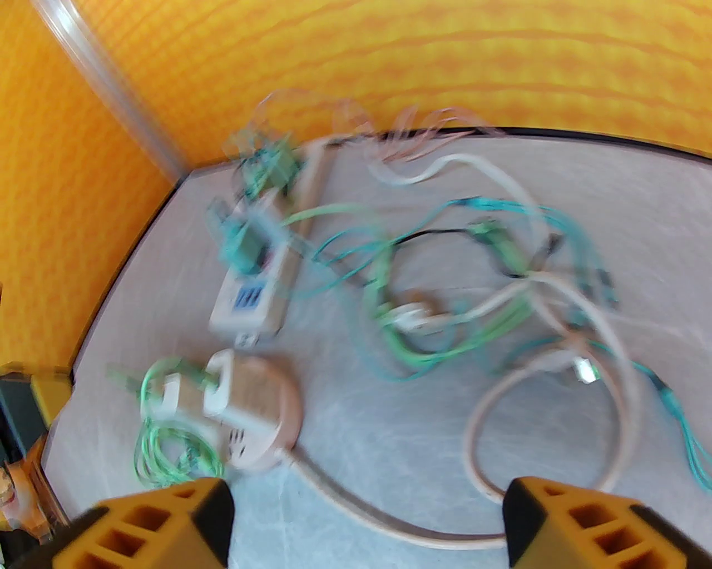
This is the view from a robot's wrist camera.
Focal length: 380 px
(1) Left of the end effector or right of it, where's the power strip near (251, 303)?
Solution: left
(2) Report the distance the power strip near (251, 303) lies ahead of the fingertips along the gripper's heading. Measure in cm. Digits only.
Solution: 26.7
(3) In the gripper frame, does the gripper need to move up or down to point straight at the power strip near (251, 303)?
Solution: down
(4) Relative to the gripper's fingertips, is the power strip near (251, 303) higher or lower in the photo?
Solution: higher
